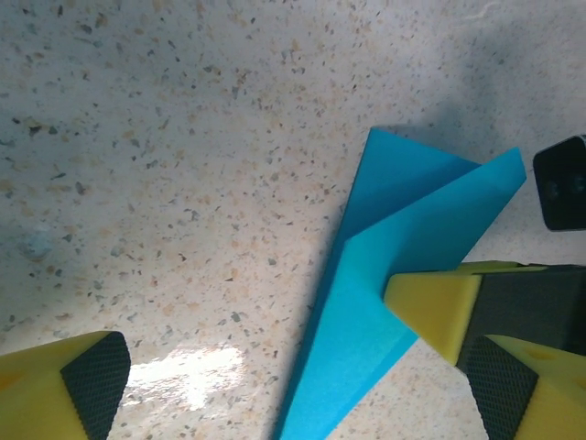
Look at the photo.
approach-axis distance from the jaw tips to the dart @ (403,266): 7.3 cm
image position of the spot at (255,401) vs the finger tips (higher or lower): Lower
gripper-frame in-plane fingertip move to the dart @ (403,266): Right: 4.9 cm, down: 2.3 cm
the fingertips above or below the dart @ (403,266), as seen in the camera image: Below
